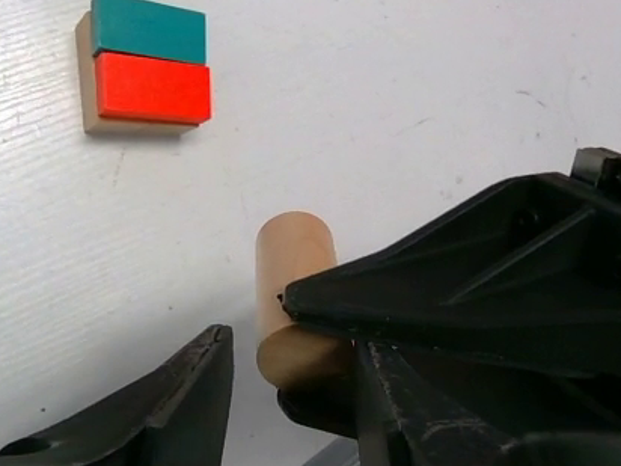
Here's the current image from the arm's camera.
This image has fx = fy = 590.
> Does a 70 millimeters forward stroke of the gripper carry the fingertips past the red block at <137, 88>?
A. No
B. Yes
A.
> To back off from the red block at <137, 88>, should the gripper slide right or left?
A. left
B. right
B.
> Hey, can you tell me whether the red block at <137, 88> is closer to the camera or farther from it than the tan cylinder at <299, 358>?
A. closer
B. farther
B.
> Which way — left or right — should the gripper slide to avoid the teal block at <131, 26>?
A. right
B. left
A.
